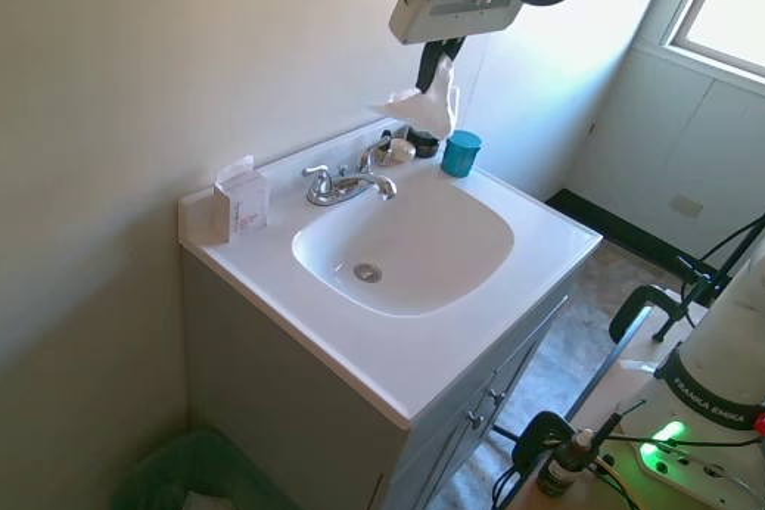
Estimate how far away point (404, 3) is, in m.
0.70
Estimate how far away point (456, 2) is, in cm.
71.6
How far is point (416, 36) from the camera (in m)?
0.73
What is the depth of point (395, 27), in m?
0.72
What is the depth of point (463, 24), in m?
0.75
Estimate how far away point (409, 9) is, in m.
0.69
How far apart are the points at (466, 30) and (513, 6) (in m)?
0.07
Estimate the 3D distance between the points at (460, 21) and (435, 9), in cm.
5.4
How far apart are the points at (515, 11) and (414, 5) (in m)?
0.18
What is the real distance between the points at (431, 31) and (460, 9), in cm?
4.6
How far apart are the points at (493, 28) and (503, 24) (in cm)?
1.7
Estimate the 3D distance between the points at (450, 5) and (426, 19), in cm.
3.6
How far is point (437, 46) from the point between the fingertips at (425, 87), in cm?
8.3
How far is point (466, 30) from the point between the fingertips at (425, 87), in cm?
10.7
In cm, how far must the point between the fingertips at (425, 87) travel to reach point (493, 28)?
11.9
